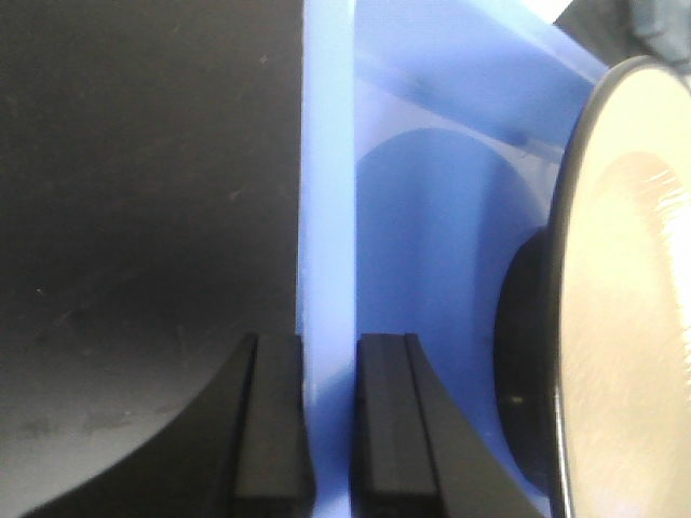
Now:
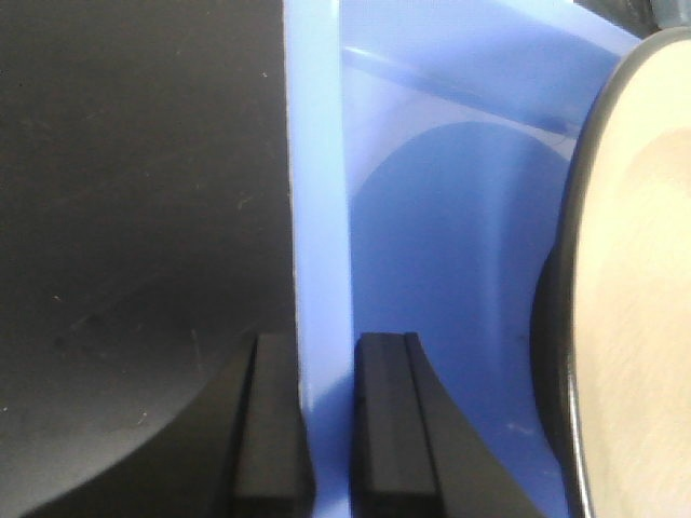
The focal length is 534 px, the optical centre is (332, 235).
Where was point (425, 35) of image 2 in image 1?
[429, 49]
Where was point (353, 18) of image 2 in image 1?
[365, 30]
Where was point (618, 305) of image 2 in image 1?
[585, 310]
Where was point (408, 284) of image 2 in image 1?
[397, 282]
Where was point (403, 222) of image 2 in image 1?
[395, 224]
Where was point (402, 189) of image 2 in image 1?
[396, 192]
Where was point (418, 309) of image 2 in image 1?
[405, 306]
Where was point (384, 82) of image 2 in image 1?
[386, 90]
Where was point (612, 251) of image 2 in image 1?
[584, 261]
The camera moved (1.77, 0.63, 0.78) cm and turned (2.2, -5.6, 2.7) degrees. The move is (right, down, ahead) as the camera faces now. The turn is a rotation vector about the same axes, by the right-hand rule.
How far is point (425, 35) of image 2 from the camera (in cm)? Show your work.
Match in image 1: (429, 49)
Lens distortion: small
With the camera's turn undone = (429, 49) rotated by (-2.2, 5.6, -2.7) degrees = (474, 62)
Shift in x = 474 − 425 = 49 px
Pixels from centre = 474 − 332 = 142 px
Depth = (focal length × move right − pixels from centre × move ahead) / shift = (534 × 1.77 − 142 × 0.78) / 49 = (945.18 − 110.76) / 49 = 834.42 / 49 = 17.0 cm
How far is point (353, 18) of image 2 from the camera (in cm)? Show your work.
Match in image 1: (365, 30)
Lens distortion: small
With the camera's turn undone = (365, 30) rotated by (-2.2, 5.6, -2.7) degrees = (408, 49)
Shift in x = 408 − 353 = 55 px
Pixels from centre = 408 − 332 = 76 px
Depth = (focal length × move right − pixels from centre × move ahead) / shift = (534 × 1.77 − 76 × 0.78) / 55 = (945.18 − 59.28) / 55 = 885.9 / 55 = 16.1 cm
